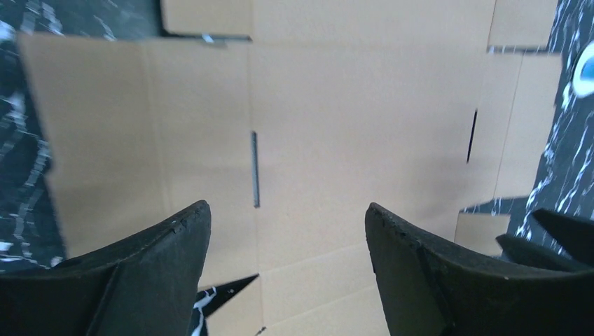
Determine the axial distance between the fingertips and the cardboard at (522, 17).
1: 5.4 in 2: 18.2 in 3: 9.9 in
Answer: 3
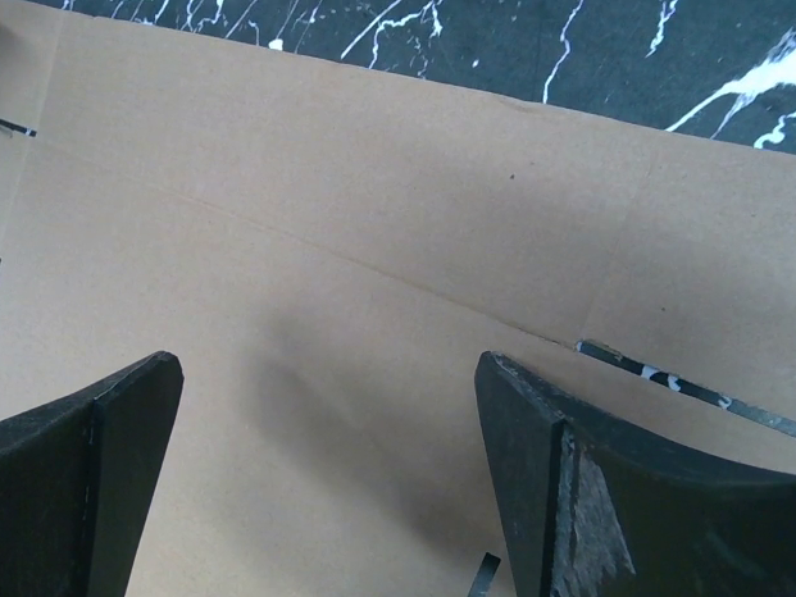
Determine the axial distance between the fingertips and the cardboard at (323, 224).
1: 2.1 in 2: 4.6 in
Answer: 1
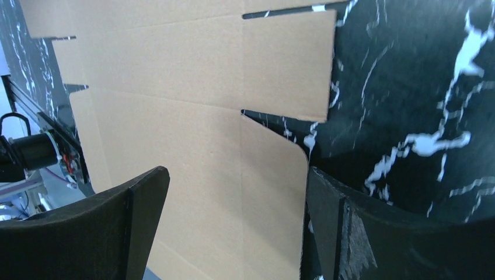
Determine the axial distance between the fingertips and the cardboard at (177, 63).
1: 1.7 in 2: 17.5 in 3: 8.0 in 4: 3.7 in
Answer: 4
